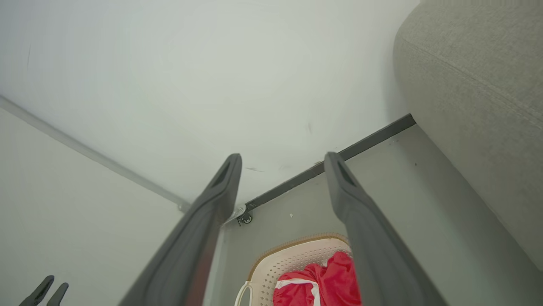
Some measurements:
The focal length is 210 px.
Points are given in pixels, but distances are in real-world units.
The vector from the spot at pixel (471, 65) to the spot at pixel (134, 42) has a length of 24.0 in.
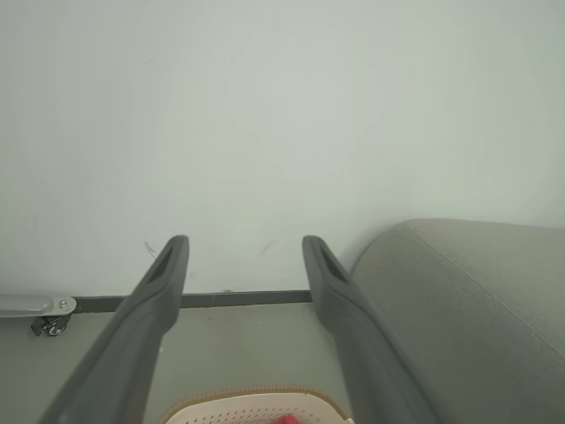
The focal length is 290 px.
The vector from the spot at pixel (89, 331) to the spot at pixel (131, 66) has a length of 21.0 in.
